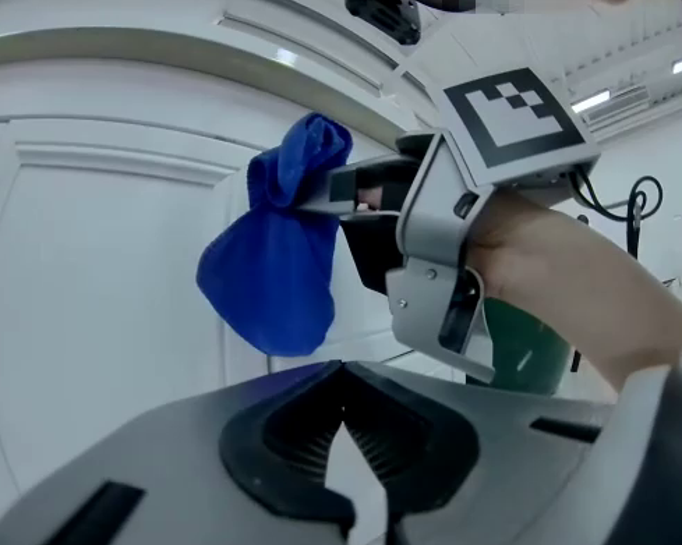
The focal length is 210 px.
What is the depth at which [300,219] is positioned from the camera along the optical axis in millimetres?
147

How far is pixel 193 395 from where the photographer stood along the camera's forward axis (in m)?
0.132

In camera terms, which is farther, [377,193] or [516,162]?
[377,193]

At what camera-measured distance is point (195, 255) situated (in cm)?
15.1

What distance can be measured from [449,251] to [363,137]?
0.877 ft

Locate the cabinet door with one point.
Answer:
[81, 314]

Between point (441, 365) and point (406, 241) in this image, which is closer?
point (406, 241)

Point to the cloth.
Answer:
[271,262]

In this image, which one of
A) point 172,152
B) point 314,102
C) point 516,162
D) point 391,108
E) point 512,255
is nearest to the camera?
point 516,162

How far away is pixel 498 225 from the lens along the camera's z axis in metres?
0.097

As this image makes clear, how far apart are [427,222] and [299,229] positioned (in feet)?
0.289

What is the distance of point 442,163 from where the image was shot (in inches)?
3.71

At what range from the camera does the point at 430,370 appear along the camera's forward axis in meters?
0.284

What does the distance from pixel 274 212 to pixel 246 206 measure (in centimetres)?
5.5

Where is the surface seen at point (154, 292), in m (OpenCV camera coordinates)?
(-0.142, 0.016, 0.130)

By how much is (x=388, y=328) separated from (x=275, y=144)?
24.9cm

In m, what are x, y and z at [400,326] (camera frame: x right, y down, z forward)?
(0.034, 0.032, 0.117)

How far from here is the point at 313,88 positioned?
20.5cm

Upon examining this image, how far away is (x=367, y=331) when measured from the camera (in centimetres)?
23.3
